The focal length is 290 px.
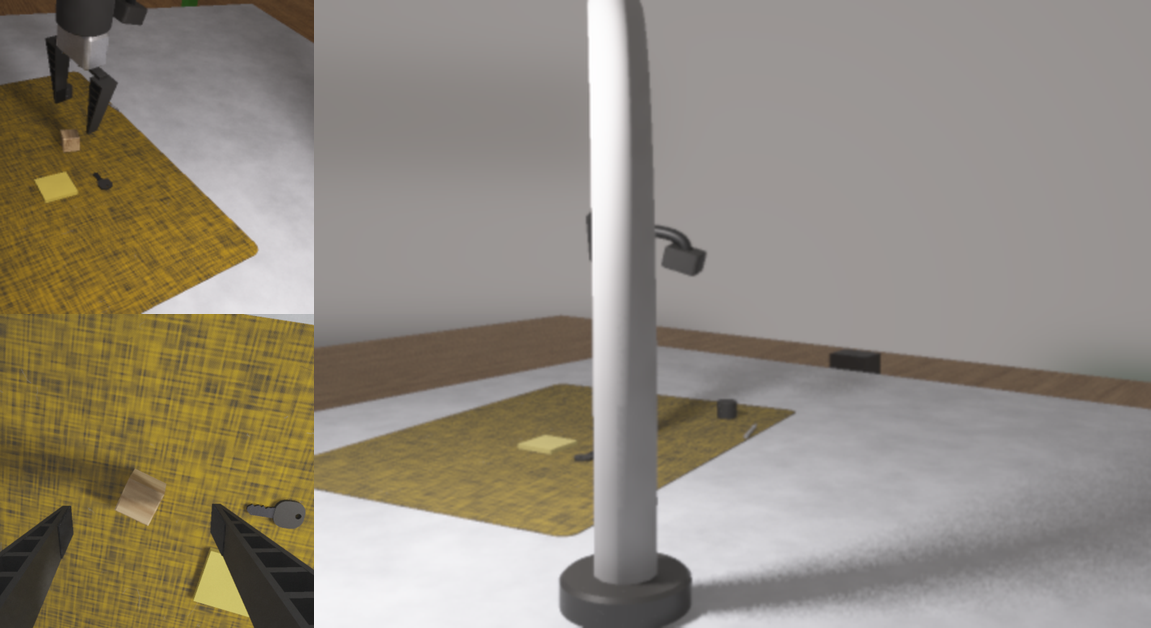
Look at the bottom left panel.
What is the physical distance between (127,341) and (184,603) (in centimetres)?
19.7

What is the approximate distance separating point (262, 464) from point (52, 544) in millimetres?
142

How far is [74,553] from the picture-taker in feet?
0.74

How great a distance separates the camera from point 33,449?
206mm

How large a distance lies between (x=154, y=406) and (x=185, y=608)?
15.9cm

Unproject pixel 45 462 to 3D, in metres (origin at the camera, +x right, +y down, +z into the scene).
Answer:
(-0.082, -0.007, 0.208)

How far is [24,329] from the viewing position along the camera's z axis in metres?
0.18

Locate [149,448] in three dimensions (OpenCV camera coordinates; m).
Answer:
(-0.005, -0.016, 0.198)

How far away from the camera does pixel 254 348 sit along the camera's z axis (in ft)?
0.58

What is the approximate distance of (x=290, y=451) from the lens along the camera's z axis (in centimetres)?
19.1

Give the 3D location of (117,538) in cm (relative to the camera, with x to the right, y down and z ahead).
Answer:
(-3.1, 5.2, 21.9)

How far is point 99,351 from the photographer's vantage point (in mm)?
184

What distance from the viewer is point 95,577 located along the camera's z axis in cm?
23.0

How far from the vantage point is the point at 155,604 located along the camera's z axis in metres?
0.23

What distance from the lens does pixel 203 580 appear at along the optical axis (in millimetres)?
216

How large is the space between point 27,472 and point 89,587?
0.346ft
